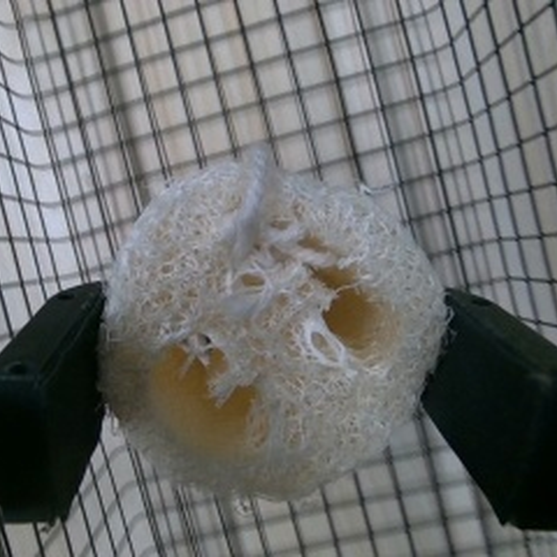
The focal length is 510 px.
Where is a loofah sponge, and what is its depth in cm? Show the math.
Position in the image: (275, 316)
Edges: (114, 266), (416, 403)
Size in the image = √((416 − 114)² + (403 − 266)²) = 332 px
Real size ≈ 5.0 cm
Depth = focal length × real size / size in the image = 510 × 5.0 / 332 = 7.7 cm
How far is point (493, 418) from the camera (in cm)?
7.3
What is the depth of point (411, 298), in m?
0.07
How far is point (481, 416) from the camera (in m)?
0.08
